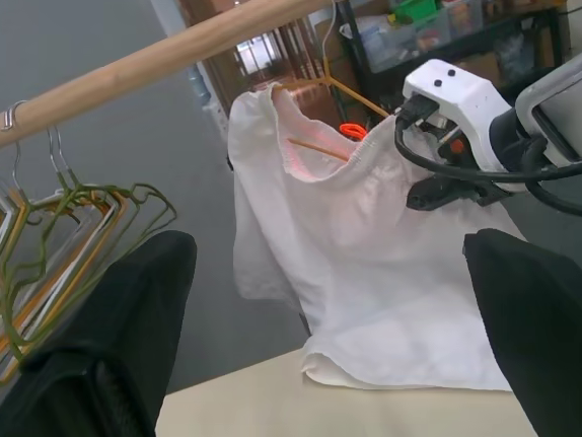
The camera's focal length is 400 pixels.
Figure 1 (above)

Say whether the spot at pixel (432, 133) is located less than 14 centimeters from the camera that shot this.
no
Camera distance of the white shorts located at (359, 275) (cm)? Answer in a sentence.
The camera's distance to the white shorts located at (359, 275) comes out to 41.9 centimeters.
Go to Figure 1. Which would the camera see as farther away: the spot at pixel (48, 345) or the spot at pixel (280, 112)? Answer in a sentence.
Of the spot at pixel (48, 345) and the spot at pixel (280, 112), the one farther from the camera is the spot at pixel (280, 112).
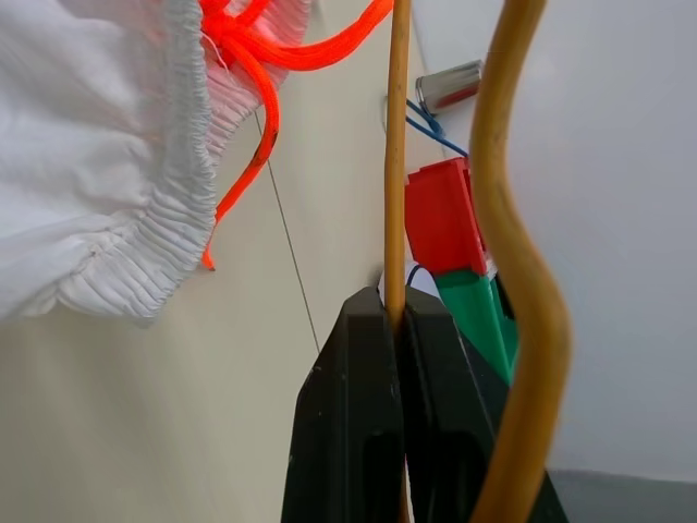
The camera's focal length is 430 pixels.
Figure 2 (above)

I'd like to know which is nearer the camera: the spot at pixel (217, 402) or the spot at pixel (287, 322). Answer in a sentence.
In the depth comparison of the spot at pixel (217, 402) and the spot at pixel (287, 322), the closer one is the spot at pixel (217, 402).
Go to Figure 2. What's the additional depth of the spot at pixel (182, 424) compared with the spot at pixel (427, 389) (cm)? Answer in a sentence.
The spot at pixel (182, 424) is more remote from the camera than the spot at pixel (427, 389) by 14.2 centimeters.
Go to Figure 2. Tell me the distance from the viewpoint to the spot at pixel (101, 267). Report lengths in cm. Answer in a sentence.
The scene depth at the spot at pixel (101, 267) is 9.5 centimeters.
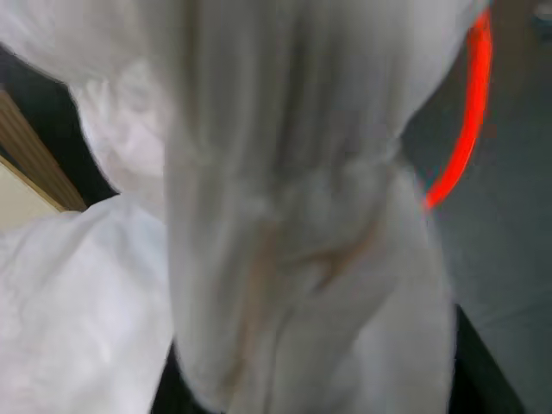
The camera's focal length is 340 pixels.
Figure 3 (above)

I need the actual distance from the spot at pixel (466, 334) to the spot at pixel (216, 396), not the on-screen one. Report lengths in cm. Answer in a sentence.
A string stretched from the spot at pixel (466, 334) to the spot at pixel (216, 396) would measure 5.1 centimeters.
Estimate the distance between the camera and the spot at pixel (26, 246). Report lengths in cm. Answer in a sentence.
The distance between the lens and the spot at pixel (26, 246) is 19.0 centimeters.
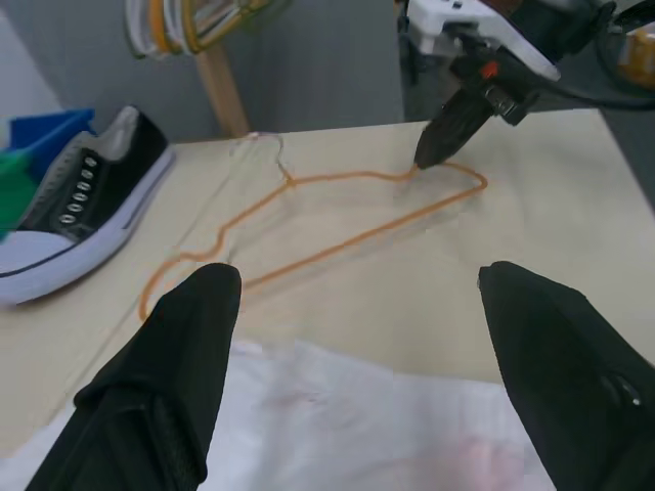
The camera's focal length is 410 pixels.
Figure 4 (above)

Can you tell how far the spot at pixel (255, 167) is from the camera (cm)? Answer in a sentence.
The range from the camera to the spot at pixel (255, 167) is 47.2 centimeters.
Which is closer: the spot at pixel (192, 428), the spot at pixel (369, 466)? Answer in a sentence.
Between the spot at pixel (192, 428) and the spot at pixel (369, 466), the one more in the foreground is the spot at pixel (192, 428).
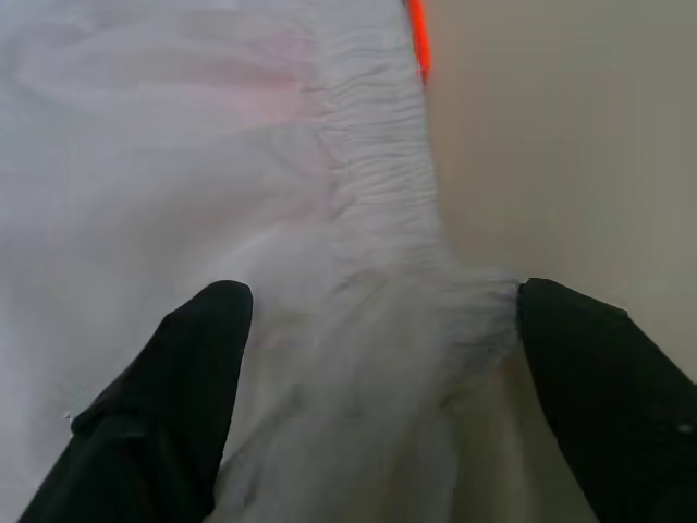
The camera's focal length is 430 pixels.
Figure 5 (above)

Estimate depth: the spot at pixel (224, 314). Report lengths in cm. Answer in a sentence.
The camera sees the spot at pixel (224, 314) at a depth of 8.4 centimeters.
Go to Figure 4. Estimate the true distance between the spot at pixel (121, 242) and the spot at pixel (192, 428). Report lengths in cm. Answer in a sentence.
The spot at pixel (192, 428) lies at a distance from the spot at pixel (121, 242) of about 37.4 centimeters.
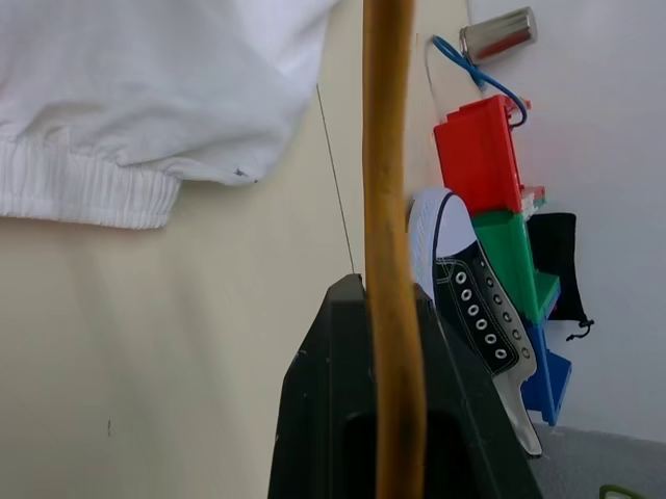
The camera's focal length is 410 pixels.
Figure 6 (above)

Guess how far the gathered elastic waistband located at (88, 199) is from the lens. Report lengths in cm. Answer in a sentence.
The range from the camera to the gathered elastic waistband located at (88, 199) is 15.0 centimeters.
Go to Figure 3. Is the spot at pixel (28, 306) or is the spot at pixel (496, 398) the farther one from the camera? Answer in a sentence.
Between the spot at pixel (28, 306) and the spot at pixel (496, 398), the greater distance from the camera belongs to the spot at pixel (28, 306).
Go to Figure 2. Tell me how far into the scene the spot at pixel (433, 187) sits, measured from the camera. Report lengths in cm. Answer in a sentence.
Along the camera's viewing axis, the spot at pixel (433, 187) is 44.5 centimeters out.
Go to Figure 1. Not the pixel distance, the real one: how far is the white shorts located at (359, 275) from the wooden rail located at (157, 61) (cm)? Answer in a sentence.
Between the white shorts located at (359, 275) and the wooden rail located at (157, 61), the distance is 27.7 centimeters.
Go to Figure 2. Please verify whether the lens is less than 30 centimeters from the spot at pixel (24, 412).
yes
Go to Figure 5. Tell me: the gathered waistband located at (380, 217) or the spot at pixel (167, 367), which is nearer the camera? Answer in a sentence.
Of the gathered waistband located at (380, 217) and the spot at pixel (167, 367), the one in front from the camera's view is the spot at pixel (167, 367).
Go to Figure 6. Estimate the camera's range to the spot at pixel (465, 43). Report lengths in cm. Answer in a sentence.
The distance from the camera to the spot at pixel (465, 43) is 55.6 centimeters.
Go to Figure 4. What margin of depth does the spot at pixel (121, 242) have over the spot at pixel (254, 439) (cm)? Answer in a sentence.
Along the viewing axis, the spot at pixel (121, 242) lies beyond the spot at pixel (254, 439) by 19.5 centimeters.
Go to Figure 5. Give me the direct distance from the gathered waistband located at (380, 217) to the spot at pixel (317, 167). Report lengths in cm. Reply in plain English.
Straight-line distance, the gathered waistband located at (380, 217) to the spot at pixel (317, 167): 2.2 centimeters.
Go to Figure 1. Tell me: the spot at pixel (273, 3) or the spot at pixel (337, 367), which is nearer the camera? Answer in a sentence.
In the depth comparison of the spot at pixel (273, 3) and the spot at pixel (337, 367), the closer one is the spot at pixel (273, 3).
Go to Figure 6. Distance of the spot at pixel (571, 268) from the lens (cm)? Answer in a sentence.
The estimated depth of the spot at pixel (571, 268) from the camera is 57.8 centimeters.
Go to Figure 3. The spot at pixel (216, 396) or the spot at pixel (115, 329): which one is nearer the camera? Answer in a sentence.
For the spot at pixel (216, 396) versus the spot at pixel (115, 329), closer to the camera is the spot at pixel (216, 396).
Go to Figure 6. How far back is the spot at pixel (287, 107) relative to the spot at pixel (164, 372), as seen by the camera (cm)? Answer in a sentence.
The depth gap between the spot at pixel (164, 372) and the farther spot at pixel (287, 107) is 4.6 centimeters.
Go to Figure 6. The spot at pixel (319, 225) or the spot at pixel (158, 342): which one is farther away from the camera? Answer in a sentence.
Of the spot at pixel (319, 225) and the spot at pixel (158, 342), the more remote from the camera is the spot at pixel (319, 225).
